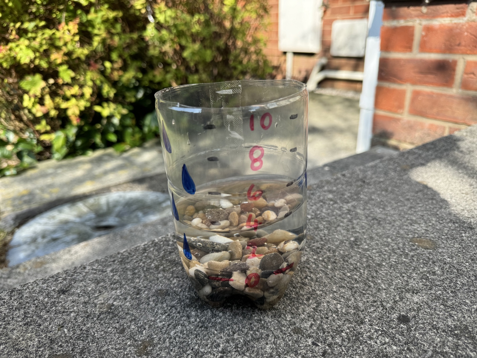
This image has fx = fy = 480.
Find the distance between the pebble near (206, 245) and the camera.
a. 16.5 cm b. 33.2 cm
b
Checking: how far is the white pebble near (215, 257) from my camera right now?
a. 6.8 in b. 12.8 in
b
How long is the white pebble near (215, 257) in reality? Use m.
0.020 m
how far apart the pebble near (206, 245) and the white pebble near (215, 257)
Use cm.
1.2 cm
